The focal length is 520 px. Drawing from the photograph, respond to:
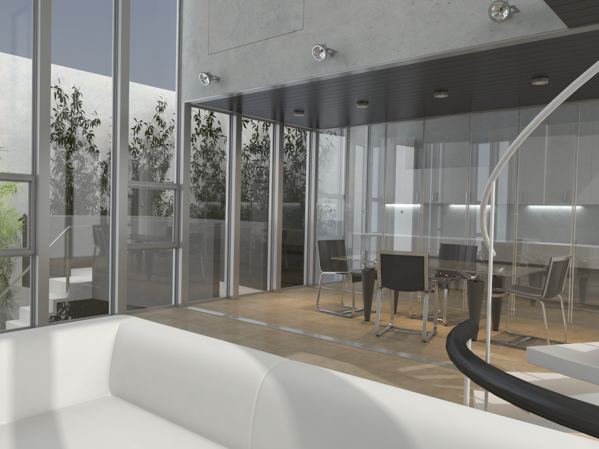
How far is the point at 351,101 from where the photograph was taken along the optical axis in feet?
21.3

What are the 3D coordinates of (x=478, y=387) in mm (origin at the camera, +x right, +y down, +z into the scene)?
(1355, 1239, 3932)

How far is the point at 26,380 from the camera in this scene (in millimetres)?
2328

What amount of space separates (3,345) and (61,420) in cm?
43

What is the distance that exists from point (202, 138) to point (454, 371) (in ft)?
14.9

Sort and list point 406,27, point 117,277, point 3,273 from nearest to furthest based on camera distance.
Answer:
point 406,27, point 3,273, point 117,277

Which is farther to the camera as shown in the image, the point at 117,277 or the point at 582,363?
the point at 117,277

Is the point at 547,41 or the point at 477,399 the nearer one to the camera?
the point at 477,399

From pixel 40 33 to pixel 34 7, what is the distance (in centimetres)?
31

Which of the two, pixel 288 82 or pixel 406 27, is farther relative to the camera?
pixel 288 82

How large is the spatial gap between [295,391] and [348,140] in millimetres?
6853

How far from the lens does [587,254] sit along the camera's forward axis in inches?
244

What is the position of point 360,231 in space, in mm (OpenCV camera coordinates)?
(966, 117, 8279)

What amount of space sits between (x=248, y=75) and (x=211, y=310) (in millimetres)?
2963

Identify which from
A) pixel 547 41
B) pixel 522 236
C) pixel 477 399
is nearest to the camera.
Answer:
pixel 477 399

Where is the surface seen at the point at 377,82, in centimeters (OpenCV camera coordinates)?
(83, -151, 553)

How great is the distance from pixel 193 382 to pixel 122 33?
5.07 m

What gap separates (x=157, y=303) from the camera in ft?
21.9

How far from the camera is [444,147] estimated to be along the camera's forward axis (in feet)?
24.1

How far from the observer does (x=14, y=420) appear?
227cm

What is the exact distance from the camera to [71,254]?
579 cm

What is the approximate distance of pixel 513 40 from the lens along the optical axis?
13.3 ft

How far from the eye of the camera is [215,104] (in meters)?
6.88
